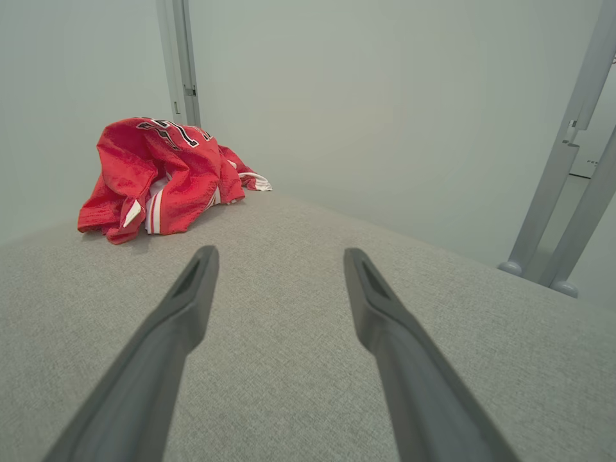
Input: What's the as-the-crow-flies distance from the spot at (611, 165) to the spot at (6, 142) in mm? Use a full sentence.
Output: The real-world distance between the spot at (611, 165) and the spot at (6, 142) is approximately 1144 millimeters.
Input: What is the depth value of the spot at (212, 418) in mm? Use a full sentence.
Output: From the lens, the spot at (212, 418) is about 201 millimeters away.
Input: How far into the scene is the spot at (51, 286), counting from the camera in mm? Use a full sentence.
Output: The camera's distance to the spot at (51, 286) comes out to 307 millimeters.
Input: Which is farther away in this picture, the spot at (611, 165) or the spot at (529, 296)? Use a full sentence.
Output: In this photo, of the spot at (611, 165) and the spot at (529, 296), the more distant one is the spot at (611, 165).
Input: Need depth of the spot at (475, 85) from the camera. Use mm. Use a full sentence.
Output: The z-distance from the camera to the spot at (475, 85) is 578 millimeters.
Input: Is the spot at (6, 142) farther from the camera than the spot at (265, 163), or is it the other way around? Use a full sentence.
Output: Depth comparison of the spot at (6, 142) and the spot at (265, 163): the farther is the spot at (265, 163).
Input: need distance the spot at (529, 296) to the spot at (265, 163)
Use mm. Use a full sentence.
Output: The estimated distance from the spot at (265, 163) to the spot at (529, 296) is 750 millimeters.
